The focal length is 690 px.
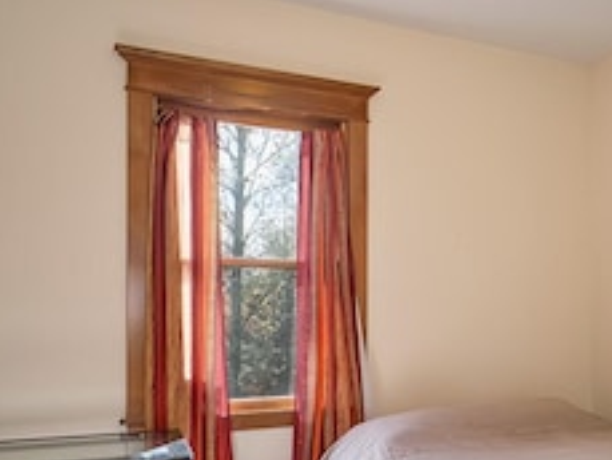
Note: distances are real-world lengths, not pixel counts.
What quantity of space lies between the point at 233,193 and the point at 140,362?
3.02 ft

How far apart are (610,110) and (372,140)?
150 cm

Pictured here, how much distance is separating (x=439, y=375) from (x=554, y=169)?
57.7 inches

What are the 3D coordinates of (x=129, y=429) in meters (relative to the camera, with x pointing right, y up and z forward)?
(-0.75, -0.91, 3.23)

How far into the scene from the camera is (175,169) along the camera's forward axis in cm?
343

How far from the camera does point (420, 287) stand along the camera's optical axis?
372 centimetres

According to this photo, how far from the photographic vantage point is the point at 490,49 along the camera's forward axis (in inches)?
157

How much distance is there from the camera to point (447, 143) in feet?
12.7

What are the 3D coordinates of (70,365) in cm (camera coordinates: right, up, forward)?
(-97, -61, 323)

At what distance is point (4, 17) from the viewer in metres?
3.34

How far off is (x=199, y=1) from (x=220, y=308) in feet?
4.76

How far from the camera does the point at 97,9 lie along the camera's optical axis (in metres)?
3.45

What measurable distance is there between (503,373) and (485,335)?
0.25 m

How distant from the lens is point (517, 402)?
131 inches

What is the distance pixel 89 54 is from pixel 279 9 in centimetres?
91

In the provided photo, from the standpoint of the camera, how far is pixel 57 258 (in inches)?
129

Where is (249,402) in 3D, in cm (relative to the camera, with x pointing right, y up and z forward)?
(-24, -87, 348)

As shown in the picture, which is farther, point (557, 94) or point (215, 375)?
point (557, 94)

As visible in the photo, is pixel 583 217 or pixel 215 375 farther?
pixel 583 217

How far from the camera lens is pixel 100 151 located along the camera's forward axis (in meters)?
3.38
